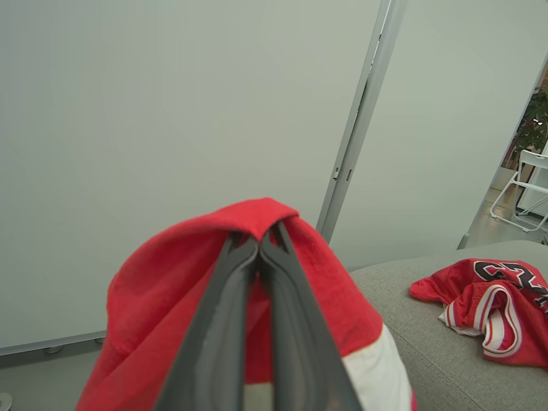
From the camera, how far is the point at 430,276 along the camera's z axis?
0.562 metres

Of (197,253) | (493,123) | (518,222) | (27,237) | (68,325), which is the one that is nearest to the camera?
(197,253)

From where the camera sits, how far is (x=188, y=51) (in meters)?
0.463

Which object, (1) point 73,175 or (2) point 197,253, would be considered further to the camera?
(1) point 73,175

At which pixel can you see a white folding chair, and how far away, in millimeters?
[534, 182], 3106 millimeters

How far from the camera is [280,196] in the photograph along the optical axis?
0.717 m

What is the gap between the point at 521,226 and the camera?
323.3 cm

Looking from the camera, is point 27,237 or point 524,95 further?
point 524,95

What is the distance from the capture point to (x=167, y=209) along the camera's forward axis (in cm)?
56.6

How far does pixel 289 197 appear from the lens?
73.5 centimetres

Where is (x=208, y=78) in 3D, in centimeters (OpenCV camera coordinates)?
(-12.1, -23.6, 50.1)

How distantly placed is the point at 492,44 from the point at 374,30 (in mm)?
546

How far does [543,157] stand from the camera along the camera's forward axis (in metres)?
2.593

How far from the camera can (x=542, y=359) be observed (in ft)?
1.325

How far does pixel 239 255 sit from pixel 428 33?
0.924m

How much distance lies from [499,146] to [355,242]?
81.8 cm

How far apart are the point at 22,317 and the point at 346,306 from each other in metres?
0.663

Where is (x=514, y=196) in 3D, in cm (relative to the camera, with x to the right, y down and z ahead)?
(282.9, -10.6, 343.2)
